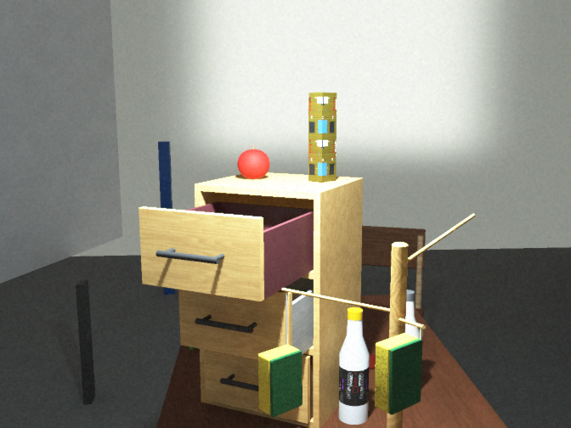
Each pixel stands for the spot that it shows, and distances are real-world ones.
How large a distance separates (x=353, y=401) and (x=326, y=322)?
0.558 ft

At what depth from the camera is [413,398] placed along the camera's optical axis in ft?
2.77

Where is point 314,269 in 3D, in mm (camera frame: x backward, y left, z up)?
(-1186, -55, -105)

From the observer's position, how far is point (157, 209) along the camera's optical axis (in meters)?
1.08

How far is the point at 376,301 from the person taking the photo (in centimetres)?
202.5

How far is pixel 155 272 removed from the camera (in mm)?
1102

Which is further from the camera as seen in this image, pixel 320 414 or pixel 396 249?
pixel 320 414

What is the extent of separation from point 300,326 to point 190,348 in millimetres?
563

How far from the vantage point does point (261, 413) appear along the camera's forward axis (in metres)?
1.30

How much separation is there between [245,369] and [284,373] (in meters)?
0.32

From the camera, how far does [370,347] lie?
1.65m

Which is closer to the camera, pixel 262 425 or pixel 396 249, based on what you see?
pixel 396 249

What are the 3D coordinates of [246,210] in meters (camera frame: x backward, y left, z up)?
(-1.281, 0.079, 0.008)

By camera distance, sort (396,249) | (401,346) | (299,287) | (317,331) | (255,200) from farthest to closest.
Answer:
(255,200) > (299,287) > (317,331) > (396,249) > (401,346)

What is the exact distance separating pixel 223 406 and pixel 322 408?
225 millimetres

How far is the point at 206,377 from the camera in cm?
132.9

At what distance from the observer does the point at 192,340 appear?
122.6 centimetres
